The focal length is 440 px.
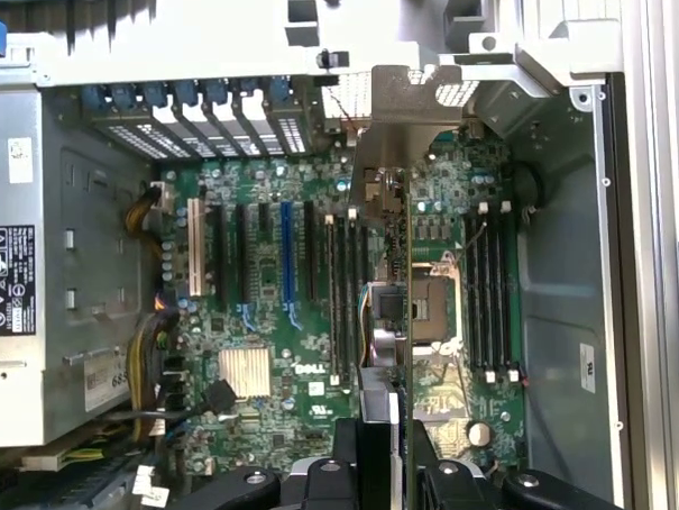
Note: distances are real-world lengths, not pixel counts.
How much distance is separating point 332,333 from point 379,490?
0.912ft

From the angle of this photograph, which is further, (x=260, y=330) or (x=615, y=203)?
(x=260, y=330)

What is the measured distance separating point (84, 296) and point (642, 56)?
0.53 meters

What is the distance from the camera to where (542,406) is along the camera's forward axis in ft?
1.15

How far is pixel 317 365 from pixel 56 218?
0.23m

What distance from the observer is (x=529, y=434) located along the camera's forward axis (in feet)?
1.25

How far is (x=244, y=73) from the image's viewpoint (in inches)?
10.11

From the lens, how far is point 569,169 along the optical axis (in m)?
0.29

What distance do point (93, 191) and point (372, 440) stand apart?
28.7 cm

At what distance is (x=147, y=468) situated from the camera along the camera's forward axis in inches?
13.27

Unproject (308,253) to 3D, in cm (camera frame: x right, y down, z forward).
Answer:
(-2.8, -0.1, 39.7)

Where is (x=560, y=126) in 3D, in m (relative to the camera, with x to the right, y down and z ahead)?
(0.147, -0.085, 0.292)

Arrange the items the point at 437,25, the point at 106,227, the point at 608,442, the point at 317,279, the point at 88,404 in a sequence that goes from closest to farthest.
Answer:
the point at 608,442, the point at 88,404, the point at 106,227, the point at 317,279, the point at 437,25

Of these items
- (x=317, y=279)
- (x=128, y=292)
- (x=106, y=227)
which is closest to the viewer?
(x=106, y=227)

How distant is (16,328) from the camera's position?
0.832 feet

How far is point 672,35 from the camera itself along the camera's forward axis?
1.407 feet

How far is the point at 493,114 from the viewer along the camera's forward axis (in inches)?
13.15

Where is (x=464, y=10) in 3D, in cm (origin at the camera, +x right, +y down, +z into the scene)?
(11.4, -22.3, 40.3)

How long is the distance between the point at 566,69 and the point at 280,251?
0.850 feet

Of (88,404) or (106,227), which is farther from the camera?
(106,227)

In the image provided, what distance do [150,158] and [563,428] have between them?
0.40 m

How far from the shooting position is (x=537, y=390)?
1.192 ft
